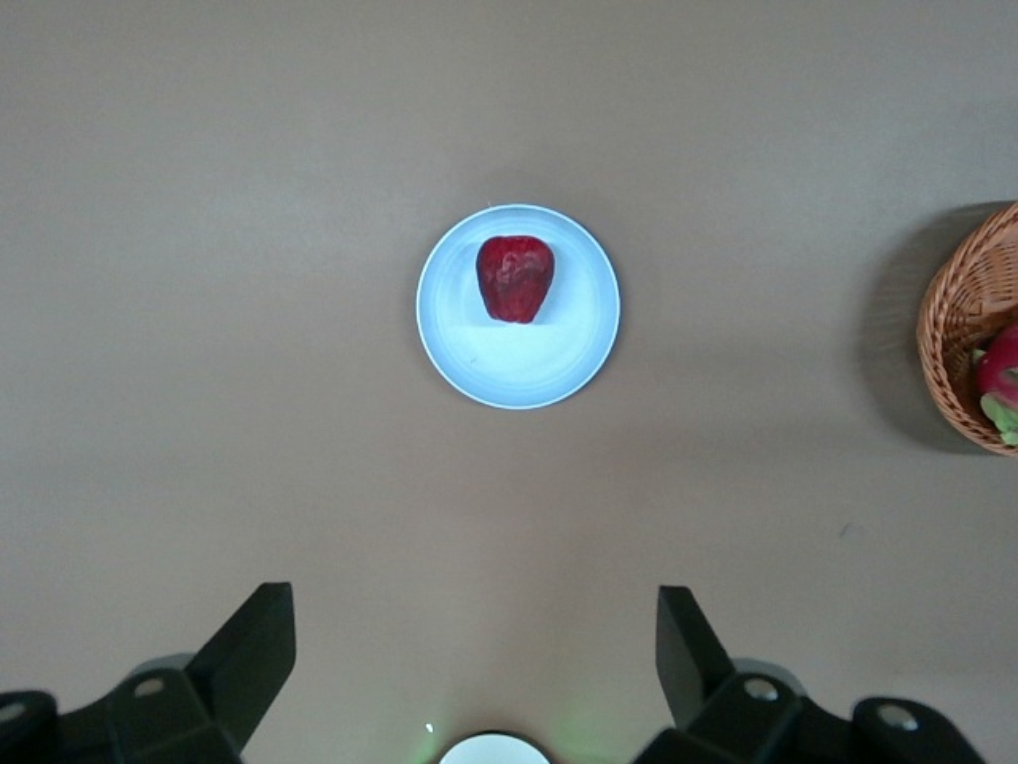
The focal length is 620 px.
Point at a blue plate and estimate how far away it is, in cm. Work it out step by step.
Pixel: (503, 365)
Opposite edges: (518, 204), (518, 408)
Size in the image = 408 - 204 = 204 px
Actual size: about 20.1 cm
Distance = focal length * actual size / size in the image = 620 * 20.1 / 204 = 61.1 cm
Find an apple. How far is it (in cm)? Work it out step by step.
Pixel: (514, 263)
Opposite edges: (515, 236), (515, 322)
Size in the image = 322 - 236 = 86 px
Actual size: about 7.8 cm
Distance = focal length * actual size / size in the image = 620 * 7.8 / 86 = 56.2 cm
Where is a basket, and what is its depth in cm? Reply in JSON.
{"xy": [971, 303], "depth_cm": 58.4}
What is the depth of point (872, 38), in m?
0.567
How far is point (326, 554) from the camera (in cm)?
68.6
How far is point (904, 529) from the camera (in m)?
0.651
